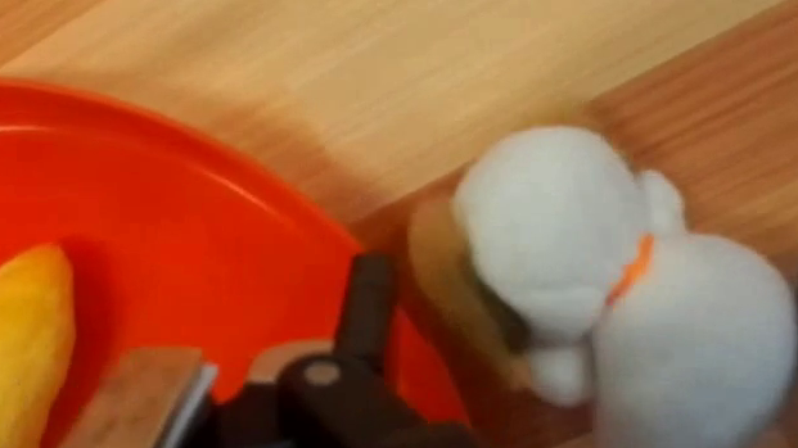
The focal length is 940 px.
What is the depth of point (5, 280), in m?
0.181
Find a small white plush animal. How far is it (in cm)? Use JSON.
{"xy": [657, 306], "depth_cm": 14.3}
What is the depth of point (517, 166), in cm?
14.7
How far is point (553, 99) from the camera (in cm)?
17.0
